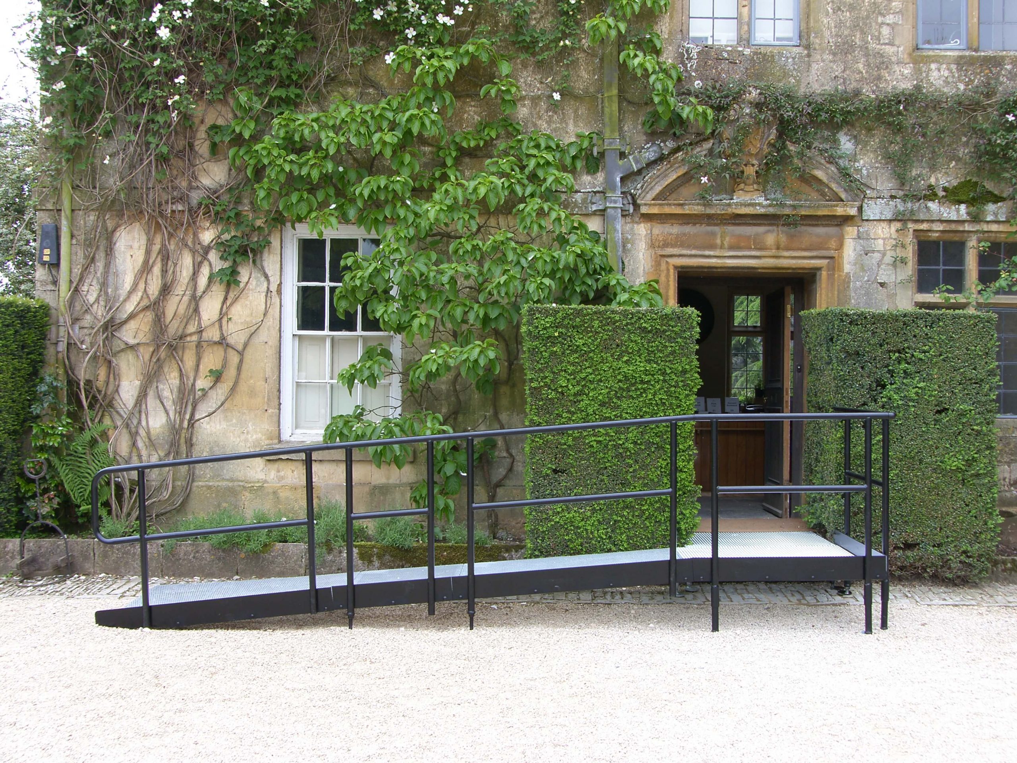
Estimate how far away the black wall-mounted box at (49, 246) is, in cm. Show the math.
Endpoints: (48, 222), (48, 265)
Actual span ≈ 36.4 cm
Span in the image = 265 − 222 = 43 px
Focal length ≈ 740 px
Distance from the camera = focal length × actual span / span in the image = 740 × 36.4 / 43 = 626.4 cm
